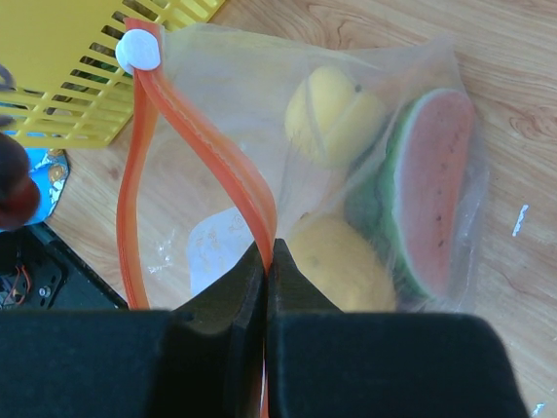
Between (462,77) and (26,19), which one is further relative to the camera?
(462,77)

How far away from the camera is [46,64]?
29.9 centimetres

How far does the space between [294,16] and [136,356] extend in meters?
0.39

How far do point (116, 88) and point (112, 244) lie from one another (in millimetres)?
181

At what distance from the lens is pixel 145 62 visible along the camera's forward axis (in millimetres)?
140

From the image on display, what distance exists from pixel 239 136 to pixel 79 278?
0.27m

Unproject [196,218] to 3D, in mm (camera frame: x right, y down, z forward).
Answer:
(-87, 10, 403)

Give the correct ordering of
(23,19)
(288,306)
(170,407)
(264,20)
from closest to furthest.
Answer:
1. (170,407)
2. (288,306)
3. (23,19)
4. (264,20)

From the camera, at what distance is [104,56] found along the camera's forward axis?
33.4 centimetres

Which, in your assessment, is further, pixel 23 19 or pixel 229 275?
pixel 23 19

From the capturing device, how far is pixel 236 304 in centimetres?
8.4

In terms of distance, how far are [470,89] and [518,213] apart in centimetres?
10.6

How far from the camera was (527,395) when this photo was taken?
0.28m

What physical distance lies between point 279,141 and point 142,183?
0.18m

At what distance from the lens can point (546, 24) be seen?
0.28 meters

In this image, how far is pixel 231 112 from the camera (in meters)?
0.38

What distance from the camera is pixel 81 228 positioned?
47.1 cm

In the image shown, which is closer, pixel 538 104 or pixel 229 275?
pixel 229 275

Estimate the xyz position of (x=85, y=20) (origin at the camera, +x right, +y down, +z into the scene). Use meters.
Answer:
(-0.150, -0.146, 0.291)

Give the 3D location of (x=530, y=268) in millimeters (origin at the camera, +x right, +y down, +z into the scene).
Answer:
(192, 45, 284)

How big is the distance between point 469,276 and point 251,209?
0.25 m

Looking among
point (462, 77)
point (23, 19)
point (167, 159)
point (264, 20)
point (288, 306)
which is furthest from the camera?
point (167, 159)

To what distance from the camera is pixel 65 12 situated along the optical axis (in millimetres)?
275
